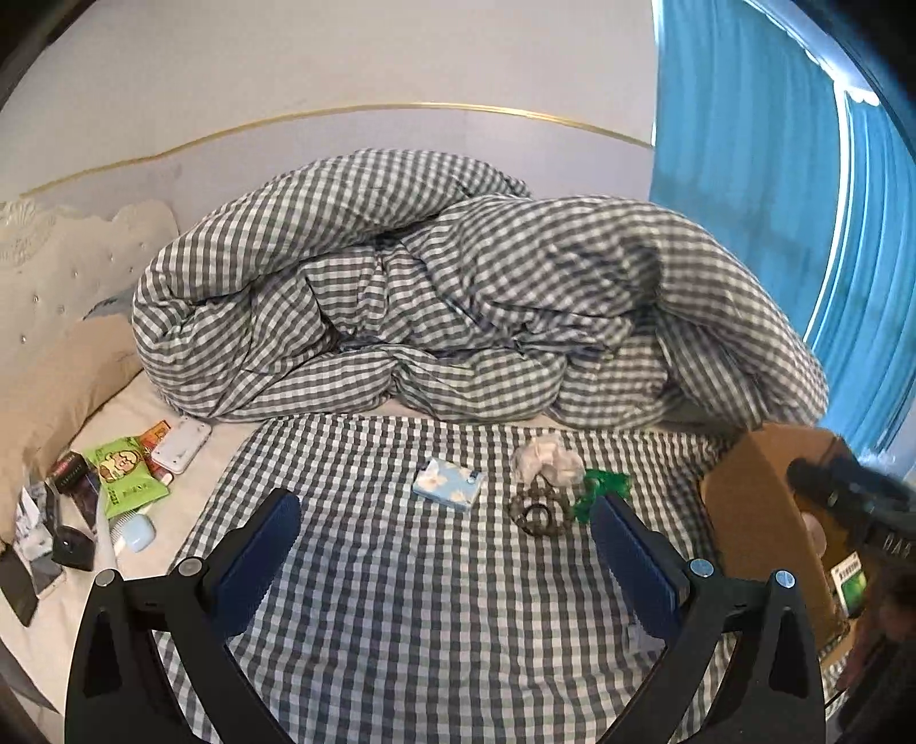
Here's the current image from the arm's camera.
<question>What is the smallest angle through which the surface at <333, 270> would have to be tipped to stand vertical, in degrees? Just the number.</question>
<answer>13</answer>
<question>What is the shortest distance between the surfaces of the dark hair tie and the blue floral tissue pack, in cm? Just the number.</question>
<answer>3.8</answer>
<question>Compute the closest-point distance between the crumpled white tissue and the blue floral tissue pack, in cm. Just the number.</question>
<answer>4.6</answer>
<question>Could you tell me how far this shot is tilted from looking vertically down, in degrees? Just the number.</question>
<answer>58</answer>
